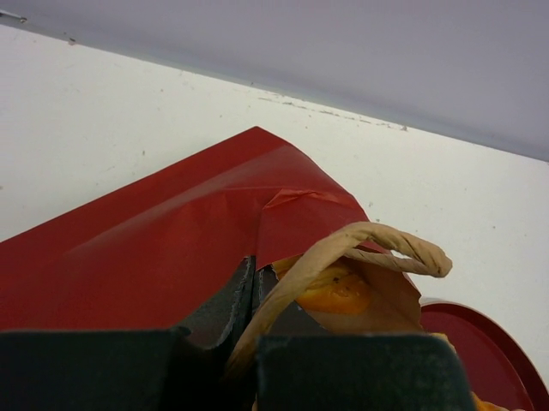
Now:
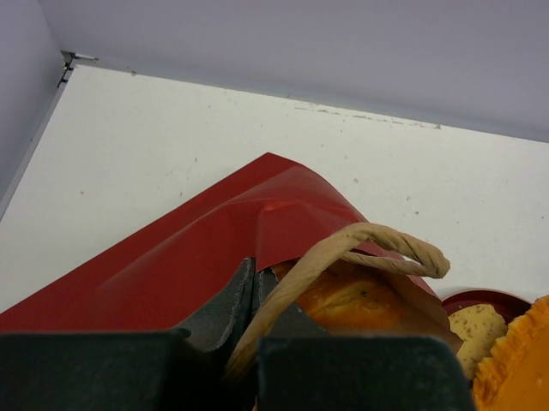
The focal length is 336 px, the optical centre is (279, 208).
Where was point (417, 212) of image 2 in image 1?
[378, 220]
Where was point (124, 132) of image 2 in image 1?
[58, 114]
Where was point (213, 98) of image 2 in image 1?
[167, 81]
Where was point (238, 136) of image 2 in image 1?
[193, 127]
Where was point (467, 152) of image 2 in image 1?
[431, 157]
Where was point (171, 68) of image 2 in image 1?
[120, 40]
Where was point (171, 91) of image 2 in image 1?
[117, 68]
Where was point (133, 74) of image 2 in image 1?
[71, 42]
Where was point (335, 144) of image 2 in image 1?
[299, 141]
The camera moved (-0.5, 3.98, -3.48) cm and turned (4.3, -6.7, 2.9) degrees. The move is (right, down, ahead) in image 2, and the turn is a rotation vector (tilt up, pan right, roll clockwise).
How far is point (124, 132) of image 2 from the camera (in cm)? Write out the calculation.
Match in image 1: (58, 114)
Lens distortion: small
Without the rotation = (58, 114) rotated by (-4.3, 6.7, -2.9) degrees = (110, 155)
Disparity in y = 155 - 132 = 23 px
Pixels from centre = 155 - 208 = -53 px
Depth = (focal length * move down - pixels from centre * move ahead) / disparity = (336 * 3.98 - (-53) * (-3.48)) / 23 = (1337.28 - 184.44) / 23 = 1152.84 / 23 = 50.1 cm
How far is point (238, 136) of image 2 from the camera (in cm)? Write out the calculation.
Match in image 1: (193, 127)
Lens distortion: small
Without the rotation = (193, 127) rotated by (-4.3, 6.7, -2.9) degrees = (232, 158)
Disparity in y = 158 - 136 = 22 px
Pixels from centre = 158 - 208 = -50 px
Depth = (focal length * move down - pixels from centre * move ahead) / disparity = (336 * 3.98 - (-50) * (-3.48)) / 22 = (1337.28 - 174) / 22 = 1163.28 / 22 = 52.9 cm
